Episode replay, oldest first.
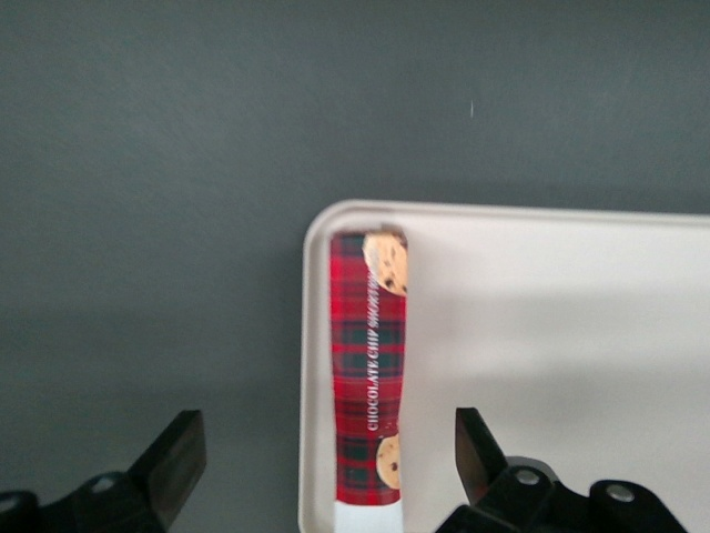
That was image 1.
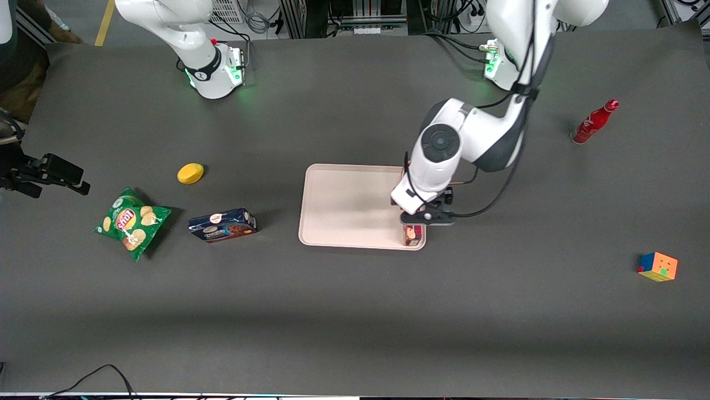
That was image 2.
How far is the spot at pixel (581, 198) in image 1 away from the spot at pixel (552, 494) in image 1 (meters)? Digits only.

0.229

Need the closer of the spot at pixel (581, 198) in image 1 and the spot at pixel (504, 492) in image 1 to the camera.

spot at pixel (504, 492) in image 1

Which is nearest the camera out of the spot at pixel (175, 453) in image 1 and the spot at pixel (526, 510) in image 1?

spot at pixel (526, 510) in image 1

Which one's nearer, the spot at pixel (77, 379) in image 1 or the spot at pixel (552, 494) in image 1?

spot at pixel (552, 494) in image 1

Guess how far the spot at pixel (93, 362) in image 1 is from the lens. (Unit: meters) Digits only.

0.274

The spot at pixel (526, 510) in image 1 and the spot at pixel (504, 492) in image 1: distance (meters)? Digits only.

0.007

